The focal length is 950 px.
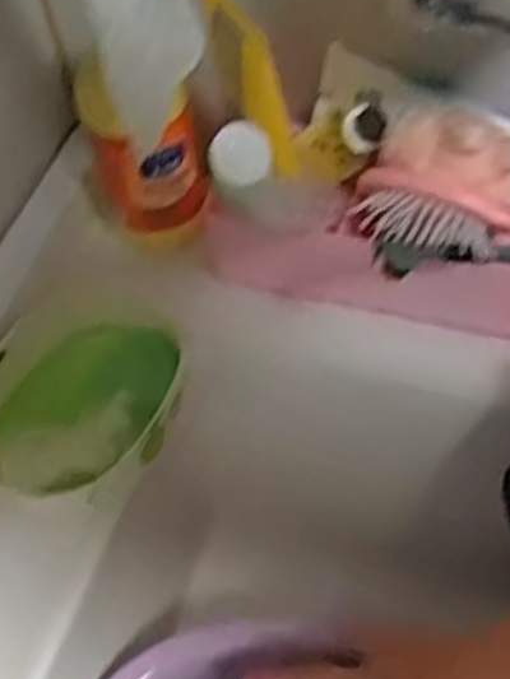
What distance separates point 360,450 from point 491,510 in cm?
8.7

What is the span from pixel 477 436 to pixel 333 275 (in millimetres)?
124

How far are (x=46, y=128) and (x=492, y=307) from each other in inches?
11.13

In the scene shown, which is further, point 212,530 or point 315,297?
point 212,530

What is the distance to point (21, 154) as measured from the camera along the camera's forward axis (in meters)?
0.59

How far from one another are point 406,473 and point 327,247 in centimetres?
14.6

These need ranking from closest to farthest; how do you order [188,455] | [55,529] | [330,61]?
[55,529], [330,61], [188,455]

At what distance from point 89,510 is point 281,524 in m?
0.17

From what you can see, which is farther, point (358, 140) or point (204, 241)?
point (204, 241)

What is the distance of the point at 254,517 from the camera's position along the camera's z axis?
61.9cm

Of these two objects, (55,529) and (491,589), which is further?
(491,589)

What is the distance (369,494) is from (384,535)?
0.098ft

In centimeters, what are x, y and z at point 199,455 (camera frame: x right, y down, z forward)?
(-3.6, 7.6, 61.5)

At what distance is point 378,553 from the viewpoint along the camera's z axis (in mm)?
599

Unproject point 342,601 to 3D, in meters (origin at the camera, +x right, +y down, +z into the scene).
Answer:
(0.058, 0.174, 0.615)

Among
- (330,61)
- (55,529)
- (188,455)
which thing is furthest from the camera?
(188,455)

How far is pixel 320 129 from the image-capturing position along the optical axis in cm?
55.8

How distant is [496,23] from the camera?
42.0 cm

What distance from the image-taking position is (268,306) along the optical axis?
0.57 meters

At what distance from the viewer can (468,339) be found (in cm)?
53.7

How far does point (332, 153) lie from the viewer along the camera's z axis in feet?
1.86

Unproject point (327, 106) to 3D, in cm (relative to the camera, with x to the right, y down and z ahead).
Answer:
(4.1, -12.8, 54.9)

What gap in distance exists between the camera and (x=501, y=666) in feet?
1.11
